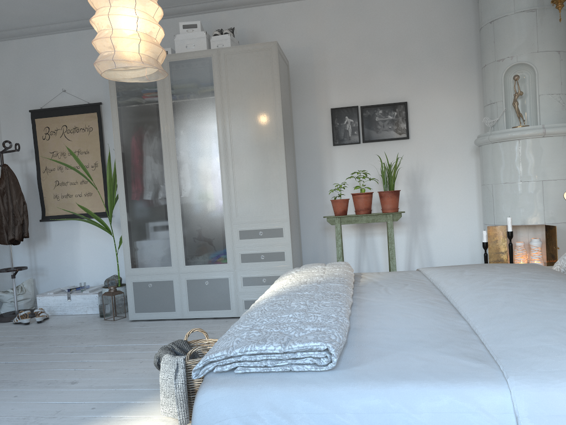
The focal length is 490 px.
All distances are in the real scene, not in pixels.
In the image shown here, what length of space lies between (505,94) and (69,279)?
4.39m

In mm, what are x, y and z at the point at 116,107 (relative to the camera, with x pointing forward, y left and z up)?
(4064, 1382, 943)

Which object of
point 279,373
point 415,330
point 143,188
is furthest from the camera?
point 143,188

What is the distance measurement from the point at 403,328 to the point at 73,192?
4332 millimetres

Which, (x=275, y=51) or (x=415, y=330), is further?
(x=275, y=51)

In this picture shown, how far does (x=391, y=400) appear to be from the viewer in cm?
108

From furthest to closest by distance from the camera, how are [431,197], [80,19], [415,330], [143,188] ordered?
[143,188], [80,19], [431,197], [415,330]

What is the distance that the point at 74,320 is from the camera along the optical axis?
4356 millimetres

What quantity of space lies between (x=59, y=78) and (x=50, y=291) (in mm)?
2128

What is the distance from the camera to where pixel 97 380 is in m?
2.79

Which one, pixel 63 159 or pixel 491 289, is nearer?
pixel 491 289

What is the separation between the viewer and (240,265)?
13.0 feet

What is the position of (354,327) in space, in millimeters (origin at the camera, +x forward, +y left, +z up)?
(1480, -214, -319)

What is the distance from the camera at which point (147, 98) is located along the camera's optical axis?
700 centimetres

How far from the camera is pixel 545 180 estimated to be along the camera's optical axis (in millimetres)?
3535

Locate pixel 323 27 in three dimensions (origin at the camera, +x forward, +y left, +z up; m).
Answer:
(4.49, -0.37, 1.77)

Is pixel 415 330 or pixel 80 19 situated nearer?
pixel 415 330

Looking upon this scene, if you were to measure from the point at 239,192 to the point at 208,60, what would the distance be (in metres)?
3.69

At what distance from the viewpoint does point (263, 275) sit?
13.0ft

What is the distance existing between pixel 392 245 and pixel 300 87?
171cm

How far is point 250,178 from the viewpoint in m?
3.92

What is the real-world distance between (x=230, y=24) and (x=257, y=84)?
1119 mm

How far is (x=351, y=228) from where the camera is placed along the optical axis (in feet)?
14.9
